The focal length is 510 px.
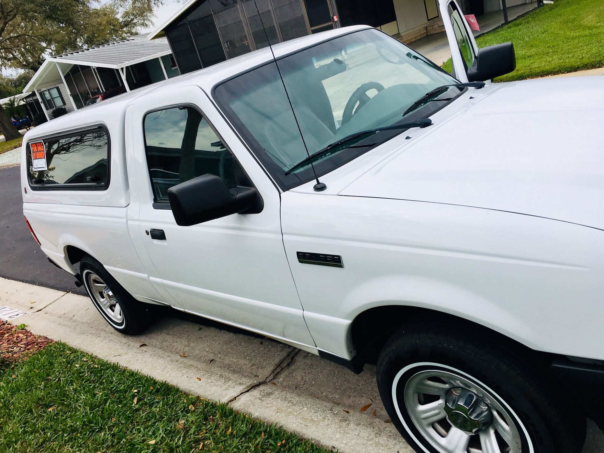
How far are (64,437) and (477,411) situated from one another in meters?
2.67

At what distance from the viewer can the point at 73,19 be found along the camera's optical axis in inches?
1515

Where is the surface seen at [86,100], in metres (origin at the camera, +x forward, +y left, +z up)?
(37.45, 15.93, 9.33)

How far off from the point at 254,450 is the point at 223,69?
2200 mm

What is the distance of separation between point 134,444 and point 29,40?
41927mm

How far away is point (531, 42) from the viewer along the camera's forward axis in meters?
11.8

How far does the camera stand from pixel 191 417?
10.5ft

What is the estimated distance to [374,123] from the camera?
2.83m

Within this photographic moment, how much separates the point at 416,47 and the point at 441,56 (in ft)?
19.7

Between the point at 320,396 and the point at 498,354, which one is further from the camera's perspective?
the point at 320,396

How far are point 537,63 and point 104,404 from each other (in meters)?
9.23

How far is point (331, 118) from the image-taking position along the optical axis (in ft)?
9.29

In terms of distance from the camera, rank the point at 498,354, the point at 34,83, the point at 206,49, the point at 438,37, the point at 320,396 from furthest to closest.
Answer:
the point at 34,83 → the point at 206,49 → the point at 438,37 → the point at 320,396 → the point at 498,354

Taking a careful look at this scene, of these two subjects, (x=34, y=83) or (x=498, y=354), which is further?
(x=34, y=83)

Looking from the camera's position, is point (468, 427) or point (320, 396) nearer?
point (468, 427)

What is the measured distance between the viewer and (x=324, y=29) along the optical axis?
22.8 m

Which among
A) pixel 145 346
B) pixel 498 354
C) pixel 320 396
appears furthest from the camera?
pixel 145 346

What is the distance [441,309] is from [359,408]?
1324 millimetres

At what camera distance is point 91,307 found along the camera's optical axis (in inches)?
216

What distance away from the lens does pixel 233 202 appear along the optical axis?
2394 millimetres

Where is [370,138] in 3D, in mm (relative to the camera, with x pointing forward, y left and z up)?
(2668, -362, 462)

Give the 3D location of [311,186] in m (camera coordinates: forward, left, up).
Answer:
(2.40, -0.05, 0.19)

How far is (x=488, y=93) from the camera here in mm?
3060
